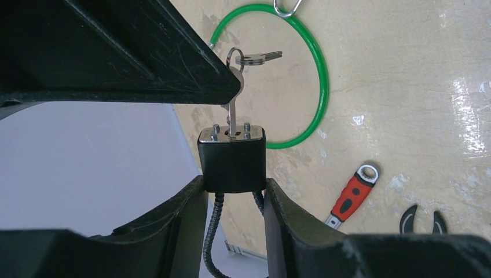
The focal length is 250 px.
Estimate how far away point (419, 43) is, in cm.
29.4
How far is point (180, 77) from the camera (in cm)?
10.1
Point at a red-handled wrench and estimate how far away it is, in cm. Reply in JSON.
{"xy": [360, 185], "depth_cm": 39.8}
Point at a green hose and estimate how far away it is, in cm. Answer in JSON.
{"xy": [316, 121], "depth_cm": 41.5}
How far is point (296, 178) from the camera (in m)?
0.51
